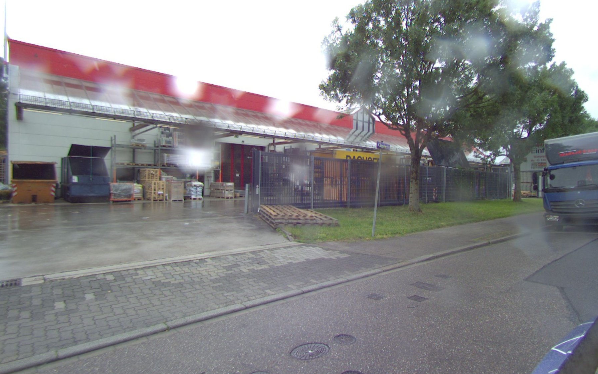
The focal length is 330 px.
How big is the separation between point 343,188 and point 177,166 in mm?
12633

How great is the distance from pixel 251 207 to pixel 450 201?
15773 millimetres

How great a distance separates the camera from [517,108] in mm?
13170

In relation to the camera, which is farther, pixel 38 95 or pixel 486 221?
pixel 38 95

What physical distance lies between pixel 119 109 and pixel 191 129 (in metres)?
4.80

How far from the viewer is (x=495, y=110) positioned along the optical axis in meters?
14.5

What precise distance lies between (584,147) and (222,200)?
18.8 meters

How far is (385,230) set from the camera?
10.2 meters

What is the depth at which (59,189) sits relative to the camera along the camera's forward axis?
20.5 meters

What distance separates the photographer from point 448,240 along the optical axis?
928cm

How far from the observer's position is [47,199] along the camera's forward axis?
1688 cm

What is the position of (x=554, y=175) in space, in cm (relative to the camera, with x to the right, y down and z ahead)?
(1024, -44, 1331)

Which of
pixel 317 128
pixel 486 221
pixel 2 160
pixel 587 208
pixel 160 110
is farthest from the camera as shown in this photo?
pixel 317 128

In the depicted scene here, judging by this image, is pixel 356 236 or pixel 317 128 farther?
pixel 317 128

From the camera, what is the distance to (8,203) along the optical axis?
56.3 ft

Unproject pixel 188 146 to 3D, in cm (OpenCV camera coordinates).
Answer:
(-813, -289, 2432)

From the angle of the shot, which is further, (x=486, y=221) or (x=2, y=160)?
(x=2, y=160)

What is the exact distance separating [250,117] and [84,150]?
15.1 meters

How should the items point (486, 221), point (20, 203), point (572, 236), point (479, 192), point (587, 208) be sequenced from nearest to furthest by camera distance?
1. point (572, 236)
2. point (587, 208)
3. point (486, 221)
4. point (20, 203)
5. point (479, 192)

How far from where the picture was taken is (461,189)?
24648 mm

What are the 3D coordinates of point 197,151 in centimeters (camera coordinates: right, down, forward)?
(-765, -259, 2479)

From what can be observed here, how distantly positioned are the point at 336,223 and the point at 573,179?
32.8 feet

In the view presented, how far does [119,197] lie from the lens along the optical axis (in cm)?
1862
